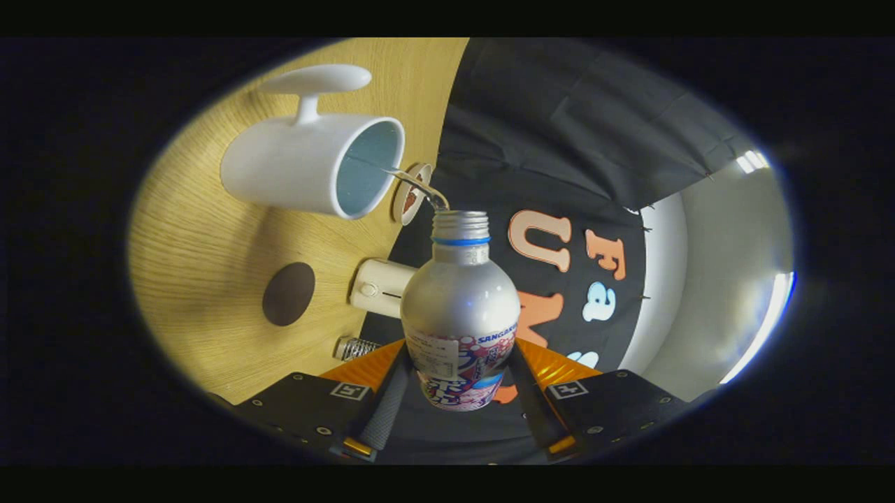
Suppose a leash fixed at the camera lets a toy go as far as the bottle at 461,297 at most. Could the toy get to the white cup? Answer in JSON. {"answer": "yes"}
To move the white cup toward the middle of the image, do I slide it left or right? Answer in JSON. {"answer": "right"}
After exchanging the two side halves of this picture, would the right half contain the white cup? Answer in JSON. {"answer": "yes"}
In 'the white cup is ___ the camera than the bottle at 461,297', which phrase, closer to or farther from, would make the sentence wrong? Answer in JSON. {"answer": "farther from"}
